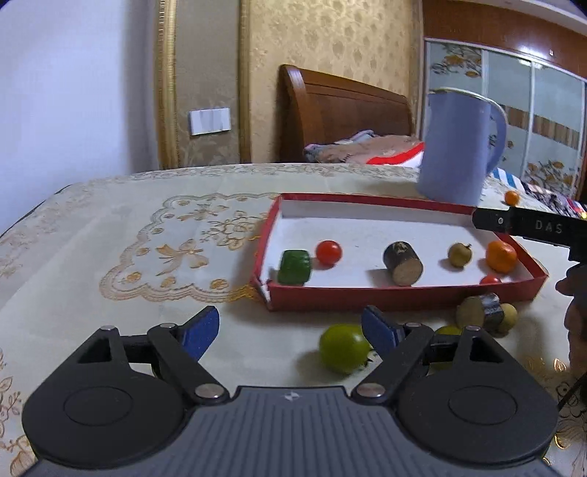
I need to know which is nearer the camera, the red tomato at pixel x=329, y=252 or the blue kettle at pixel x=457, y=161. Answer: red tomato
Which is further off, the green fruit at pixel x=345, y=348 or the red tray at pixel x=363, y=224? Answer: red tray
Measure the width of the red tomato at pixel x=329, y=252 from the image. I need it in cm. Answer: 2.8
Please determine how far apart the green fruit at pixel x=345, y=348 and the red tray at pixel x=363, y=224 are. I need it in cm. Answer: 23.2
